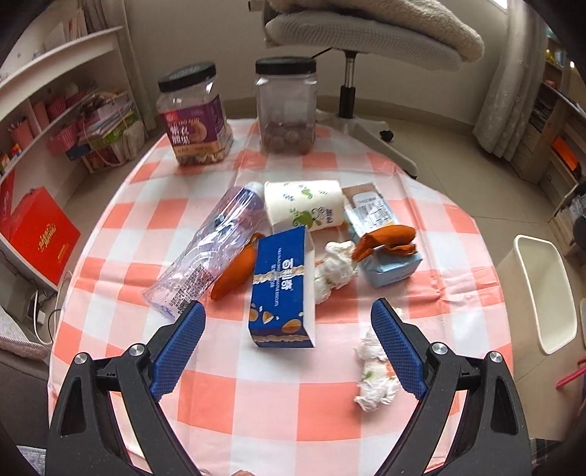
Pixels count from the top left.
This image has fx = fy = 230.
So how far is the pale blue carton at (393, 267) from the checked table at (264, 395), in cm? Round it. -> 16 cm
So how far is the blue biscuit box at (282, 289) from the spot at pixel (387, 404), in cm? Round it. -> 13 cm
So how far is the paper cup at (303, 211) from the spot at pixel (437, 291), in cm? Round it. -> 17 cm
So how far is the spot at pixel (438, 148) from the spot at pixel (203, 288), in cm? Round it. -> 118 cm
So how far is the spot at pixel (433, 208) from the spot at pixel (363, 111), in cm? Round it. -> 104 cm
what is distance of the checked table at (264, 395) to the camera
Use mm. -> 161 mm
